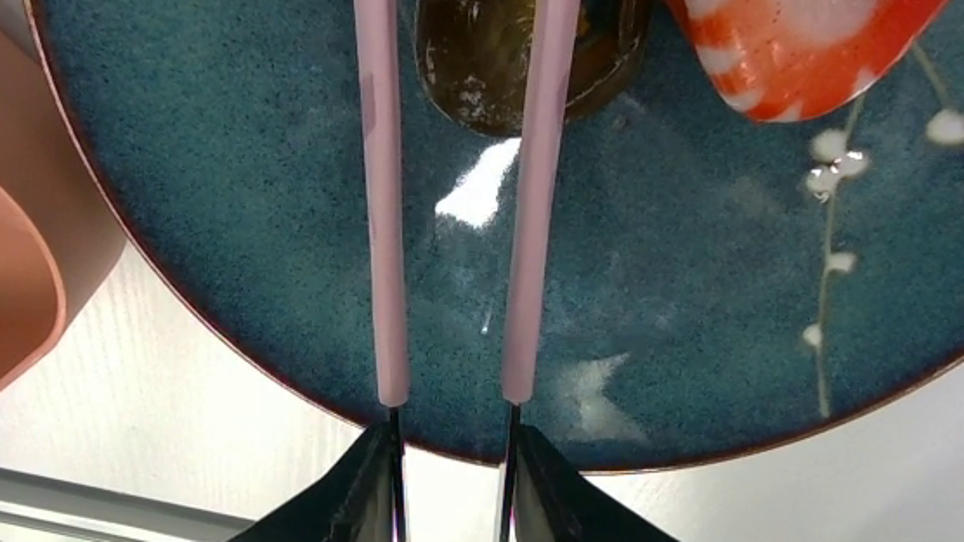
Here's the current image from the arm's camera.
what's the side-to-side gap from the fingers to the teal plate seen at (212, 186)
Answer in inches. The side offset from the fingertips to the teal plate seen at (212, 186) works out to 2 in to the left.
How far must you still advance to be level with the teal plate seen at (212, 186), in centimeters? Along the tool axis, the teal plate seen at (212, 186) sits beyond the tool tip by 5 cm.
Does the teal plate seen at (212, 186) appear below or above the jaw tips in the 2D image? The teal plate seen at (212, 186) appears above the jaw tips in the 2D image.
